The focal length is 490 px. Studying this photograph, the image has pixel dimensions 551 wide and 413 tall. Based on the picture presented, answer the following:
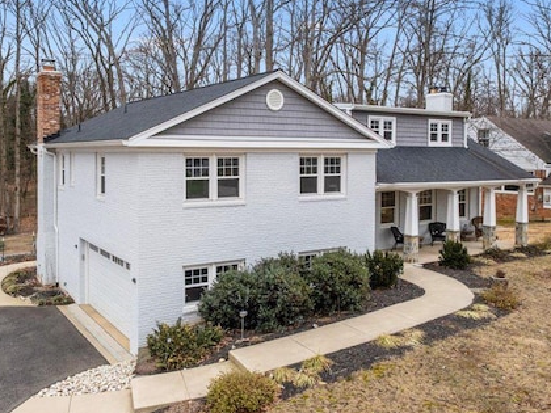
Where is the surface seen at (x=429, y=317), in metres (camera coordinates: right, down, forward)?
(3.51, 2.54, 11.38)

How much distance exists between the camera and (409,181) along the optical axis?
16.8 m

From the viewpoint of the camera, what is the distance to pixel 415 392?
26.2 feet

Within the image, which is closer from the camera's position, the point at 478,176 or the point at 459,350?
the point at 459,350

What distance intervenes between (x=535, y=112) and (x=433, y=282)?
126 feet

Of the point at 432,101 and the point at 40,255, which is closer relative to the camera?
the point at 40,255

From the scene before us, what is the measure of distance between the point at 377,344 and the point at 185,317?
4290mm

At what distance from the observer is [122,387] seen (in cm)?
912

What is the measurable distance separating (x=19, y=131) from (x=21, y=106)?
4.46 m

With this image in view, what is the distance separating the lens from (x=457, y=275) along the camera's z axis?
1525 cm

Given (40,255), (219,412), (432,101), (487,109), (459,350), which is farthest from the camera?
(487,109)

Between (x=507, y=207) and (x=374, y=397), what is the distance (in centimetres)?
2583

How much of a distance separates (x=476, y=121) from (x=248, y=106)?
27.8 metres

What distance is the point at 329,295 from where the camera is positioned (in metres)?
11.7

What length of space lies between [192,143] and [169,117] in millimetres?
745

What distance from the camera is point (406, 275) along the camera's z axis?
15.1m

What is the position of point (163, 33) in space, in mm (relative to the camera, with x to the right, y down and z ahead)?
(-6596, -10167, 28309)

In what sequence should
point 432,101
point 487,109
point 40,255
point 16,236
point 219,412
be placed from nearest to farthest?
point 219,412 < point 40,255 < point 432,101 < point 16,236 < point 487,109

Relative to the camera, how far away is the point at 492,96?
43663 millimetres

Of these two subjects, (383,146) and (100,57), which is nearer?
(383,146)

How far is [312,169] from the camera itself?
1322 centimetres

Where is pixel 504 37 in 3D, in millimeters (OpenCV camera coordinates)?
(18286, -13567, 39753)

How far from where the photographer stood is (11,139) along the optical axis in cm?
3458
